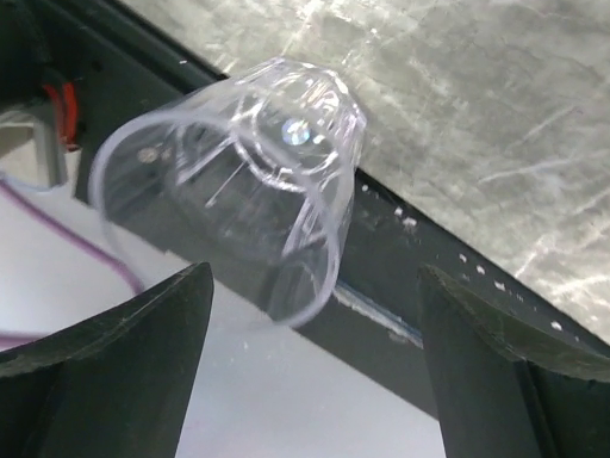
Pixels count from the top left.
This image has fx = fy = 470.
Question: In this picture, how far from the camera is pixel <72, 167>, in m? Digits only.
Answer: 0.279

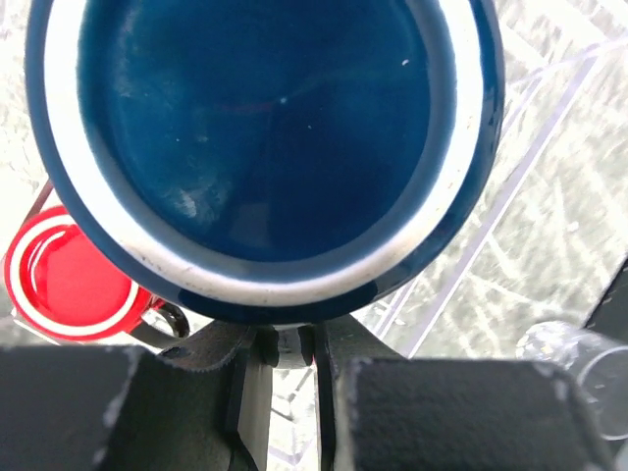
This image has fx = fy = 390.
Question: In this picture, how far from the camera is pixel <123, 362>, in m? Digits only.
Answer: 0.033

